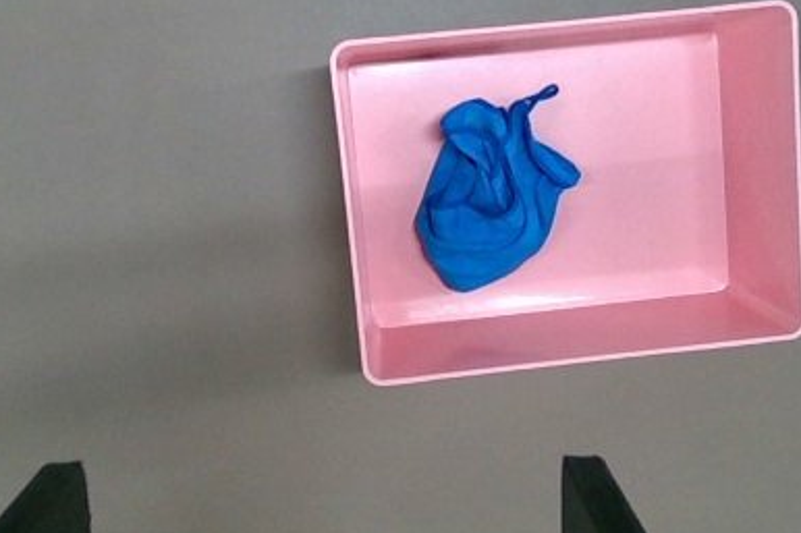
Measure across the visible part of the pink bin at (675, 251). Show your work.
Physical size ≈ 33.6 cm
Edges: (346, 214), (799, 172)
Size in pixels = √((799 − 346)² + (214 − 172)²) = 455 px
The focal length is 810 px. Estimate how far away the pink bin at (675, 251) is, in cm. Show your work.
Depth = focal length × physical size / size in pixels = 810 × 33.6 / 455 = 59.8 cm
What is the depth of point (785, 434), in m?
0.682
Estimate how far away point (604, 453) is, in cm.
67.9
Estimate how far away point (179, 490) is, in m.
0.671
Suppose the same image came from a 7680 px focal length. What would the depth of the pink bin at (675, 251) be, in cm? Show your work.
Depth = focal length × physical size / size in pixels = 7680 × 33.6 / 455 = 567.1 cm
